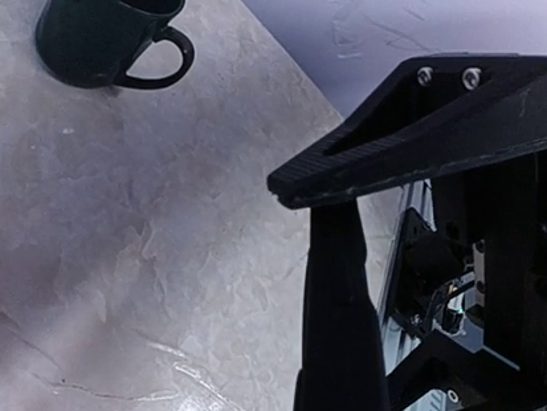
pixel x=478, y=114 distance from lens ... 0.104 meters
camera range to pixel x=253, y=48 ... 0.535 meters
nearer of pixel x=167, y=341 and pixel x=319, y=16 ... Pixel x=167, y=341
more distant: pixel x=64, y=9 or pixel x=299, y=240 ... Pixel x=299, y=240
pixel x=184, y=24 distance from lens ... 0.458 meters
